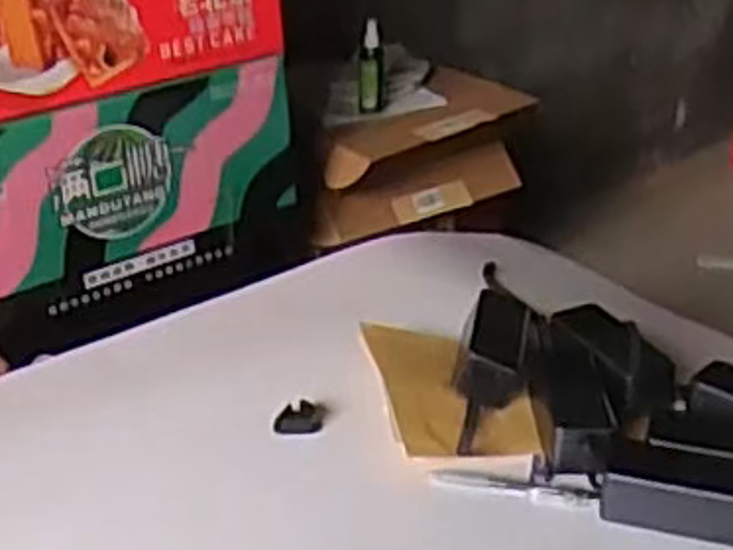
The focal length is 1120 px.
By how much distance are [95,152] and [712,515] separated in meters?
0.837

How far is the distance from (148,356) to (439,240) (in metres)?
0.387

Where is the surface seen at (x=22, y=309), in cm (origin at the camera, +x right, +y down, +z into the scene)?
(-42.4, 4.2, 136.3)

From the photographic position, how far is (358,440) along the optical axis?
0.962m

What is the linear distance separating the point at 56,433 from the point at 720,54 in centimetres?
193.5

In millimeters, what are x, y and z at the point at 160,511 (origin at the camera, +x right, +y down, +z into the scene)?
(-172, 197, 918)

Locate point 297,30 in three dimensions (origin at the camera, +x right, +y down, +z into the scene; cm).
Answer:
(-10.5, -37.1, 171.1)

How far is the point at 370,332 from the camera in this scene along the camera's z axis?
3.451 ft

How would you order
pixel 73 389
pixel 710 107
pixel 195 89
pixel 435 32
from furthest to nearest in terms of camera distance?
pixel 710 107 > pixel 435 32 > pixel 195 89 > pixel 73 389

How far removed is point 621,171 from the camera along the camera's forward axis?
8.109 feet

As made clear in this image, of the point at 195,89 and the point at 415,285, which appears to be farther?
the point at 195,89

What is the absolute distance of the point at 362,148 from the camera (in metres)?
1.589

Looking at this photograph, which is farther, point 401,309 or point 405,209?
point 405,209

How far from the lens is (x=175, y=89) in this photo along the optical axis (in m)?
1.371

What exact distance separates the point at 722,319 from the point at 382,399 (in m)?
1.337

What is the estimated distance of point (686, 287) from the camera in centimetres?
218.1

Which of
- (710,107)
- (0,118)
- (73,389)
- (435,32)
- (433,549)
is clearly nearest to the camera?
(433,549)

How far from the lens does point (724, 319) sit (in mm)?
2143

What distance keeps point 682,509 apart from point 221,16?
830 millimetres

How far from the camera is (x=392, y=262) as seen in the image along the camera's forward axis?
1260mm

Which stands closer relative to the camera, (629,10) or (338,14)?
(338,14)

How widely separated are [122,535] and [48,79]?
60.7cm

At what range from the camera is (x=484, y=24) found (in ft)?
6.695
